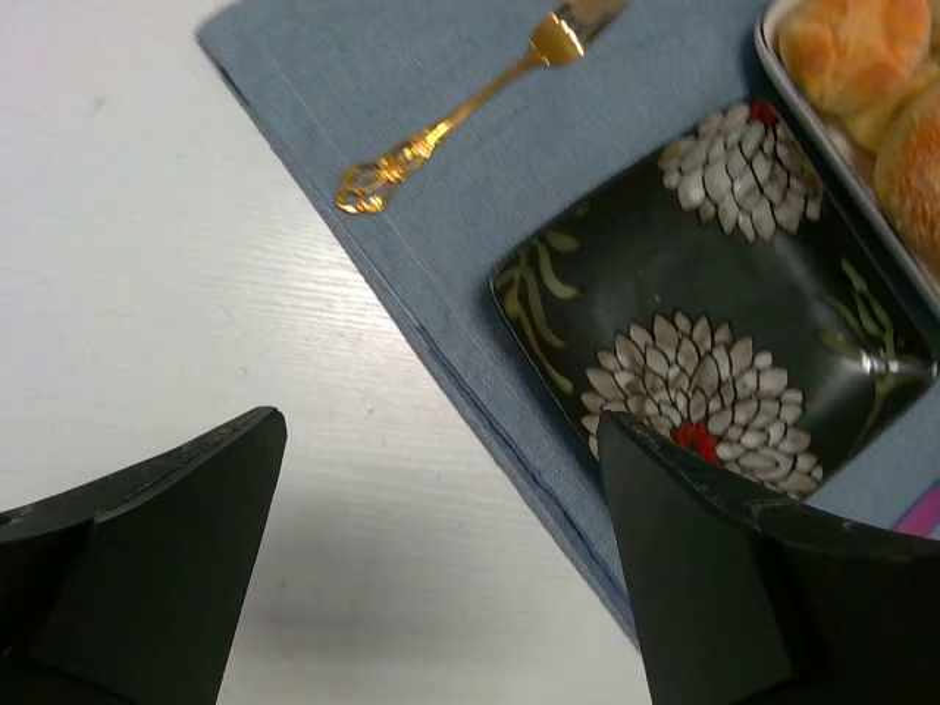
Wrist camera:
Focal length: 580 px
If the bread @ (x=849, y=52) were moved to the other side of the gold fork @ (x=569, y=30), which way would it travel in the picture, right or left?
Answer:
left
Looking at the front of a transparency of this image, is the gold fork @ (x=569, y=30) on the right or left of the bread @ (x=849, y=52)?
Answer:
left
